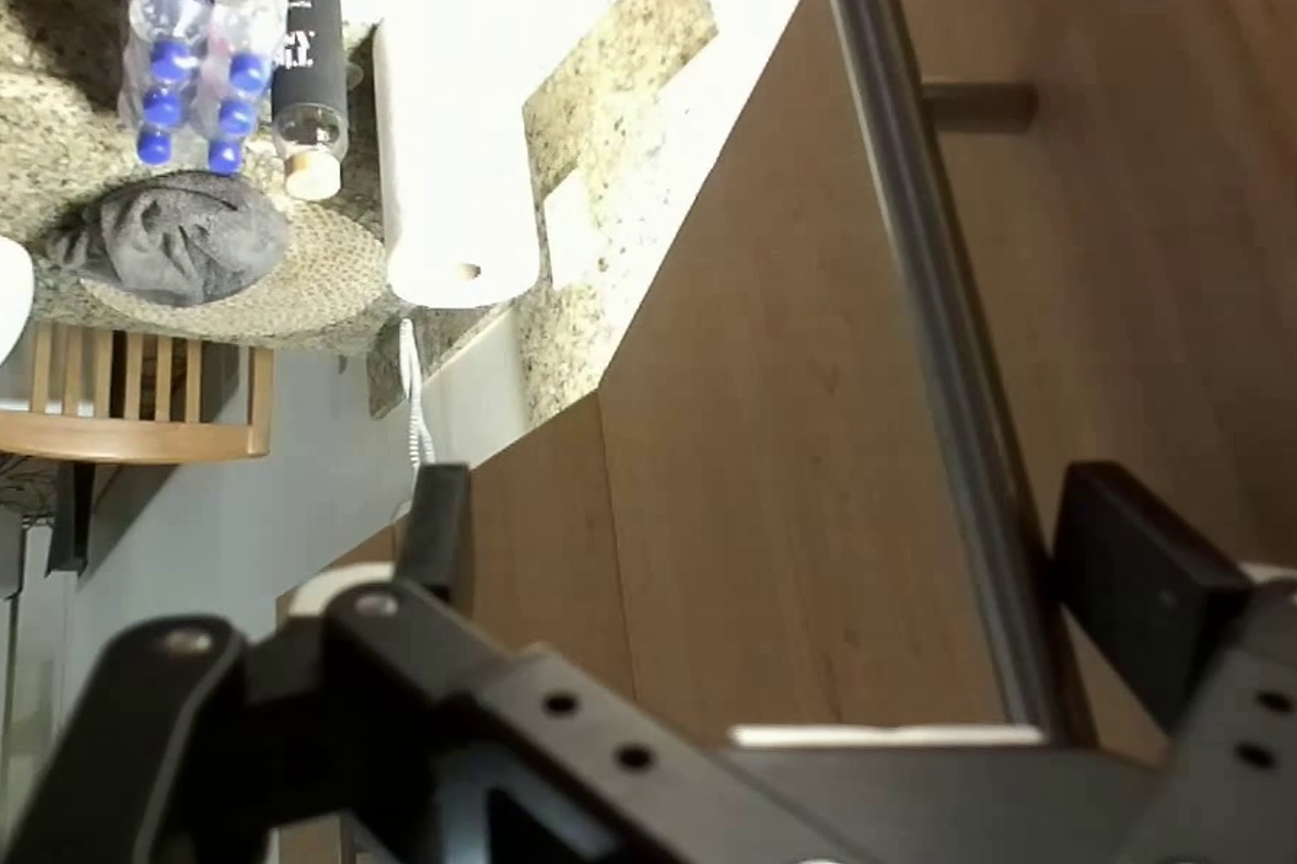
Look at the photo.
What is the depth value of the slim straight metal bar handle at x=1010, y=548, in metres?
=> 0.153 meters
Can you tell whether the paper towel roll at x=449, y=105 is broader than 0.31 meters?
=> nope
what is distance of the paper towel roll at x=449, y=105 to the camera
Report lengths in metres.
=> 1.090 meters
